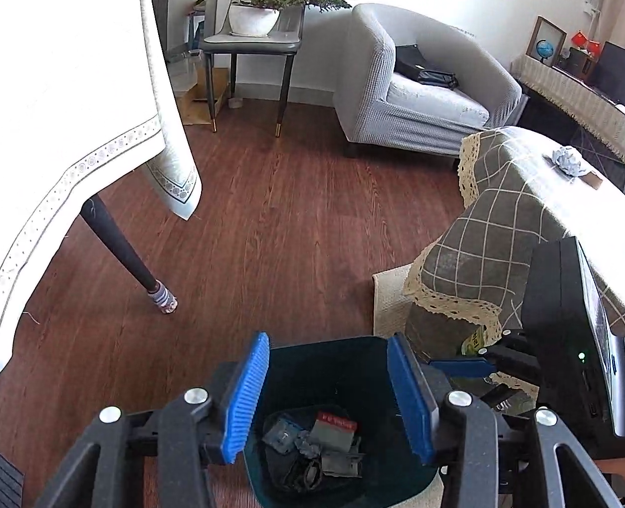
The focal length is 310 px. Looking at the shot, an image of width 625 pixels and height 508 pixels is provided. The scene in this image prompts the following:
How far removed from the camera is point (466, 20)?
1.16 metres

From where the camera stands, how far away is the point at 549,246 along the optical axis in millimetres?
123

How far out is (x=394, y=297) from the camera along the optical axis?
2.424 feet

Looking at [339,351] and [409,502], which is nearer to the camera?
[339,351]

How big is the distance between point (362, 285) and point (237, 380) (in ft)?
2.43

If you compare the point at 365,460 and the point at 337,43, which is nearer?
the point at 365,460

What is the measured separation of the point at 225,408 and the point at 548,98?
181.0 cm

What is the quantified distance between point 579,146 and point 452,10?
111.6cm

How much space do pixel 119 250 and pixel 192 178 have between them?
7.64 inches

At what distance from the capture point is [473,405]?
6.6cm

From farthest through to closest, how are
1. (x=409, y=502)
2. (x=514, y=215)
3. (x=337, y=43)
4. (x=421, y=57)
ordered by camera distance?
(x=337, y=43), (x=421, y=57), (x=409, y=502), (x=514, y=215)

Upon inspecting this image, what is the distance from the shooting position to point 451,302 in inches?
14.59

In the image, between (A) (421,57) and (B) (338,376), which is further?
(A) (421,57)

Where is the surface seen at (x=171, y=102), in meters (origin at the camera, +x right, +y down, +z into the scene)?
(-0.197, -0.209, 0.356)

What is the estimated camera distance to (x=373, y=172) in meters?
1.20

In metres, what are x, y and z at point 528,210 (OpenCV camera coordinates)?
(0.216, -0.045, 0.250)

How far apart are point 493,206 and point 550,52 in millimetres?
1812

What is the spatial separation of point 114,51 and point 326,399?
660 millimetres

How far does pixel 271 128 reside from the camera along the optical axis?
1354 millimetres

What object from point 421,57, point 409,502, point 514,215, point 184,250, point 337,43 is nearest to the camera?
point 514,215

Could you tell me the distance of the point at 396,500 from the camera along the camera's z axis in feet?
0.84

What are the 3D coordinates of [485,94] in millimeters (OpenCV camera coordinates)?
(748, -708, 1057)

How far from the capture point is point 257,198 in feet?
3.26
